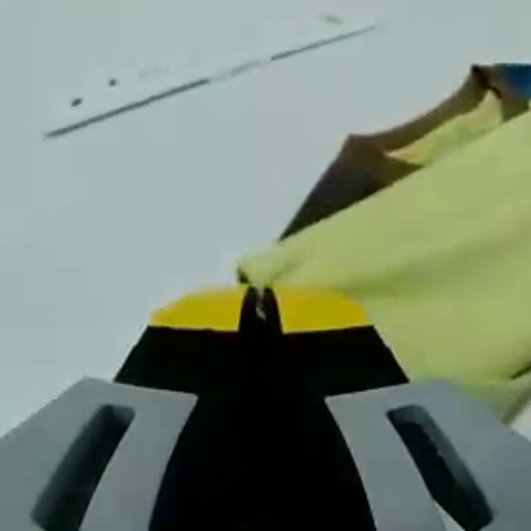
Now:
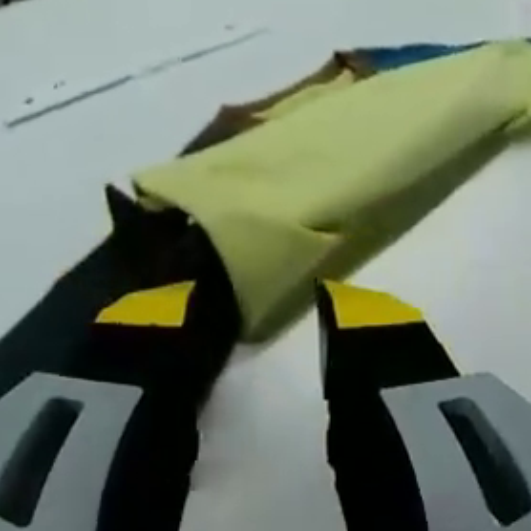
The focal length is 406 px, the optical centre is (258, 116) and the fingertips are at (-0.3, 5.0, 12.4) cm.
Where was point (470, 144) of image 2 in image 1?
out of view
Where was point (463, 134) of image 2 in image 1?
out of view
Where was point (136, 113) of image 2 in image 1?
[218, 125]
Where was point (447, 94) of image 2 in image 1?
out of view
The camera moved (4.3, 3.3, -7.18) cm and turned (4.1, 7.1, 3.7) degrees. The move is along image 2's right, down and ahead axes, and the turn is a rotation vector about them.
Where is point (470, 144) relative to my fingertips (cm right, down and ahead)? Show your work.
In image 1: out of view, so can't triangulate
Estimated depth ~ 22.9 cm
Right of the camera ~ 13.3 cm
Down from the camera ~ 1.7 cm
Offset = (right, down, depth) - fingertips = (13.3, 1.7, 22.9) - (-0.3, 5.0, 12.4) = (13.6, -3.3, 10.5) cm
Would the fingertips close on that exact spot? no
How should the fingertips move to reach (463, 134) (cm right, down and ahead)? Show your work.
In image 1: out of view, so can't triangulate
Estimated depth ~ 22.8 cm
Right of the camera ~ 12.7 cm
Down from the camera ~ 1.1 cm
Offset = (right, down, depth) - fingertips = (12.7, 1.1, 22.8) - (-0.3, 5.0, 12.4) = (13.0, -3.9, 10.4) cm
Would the fingertips close on that exact spot? no
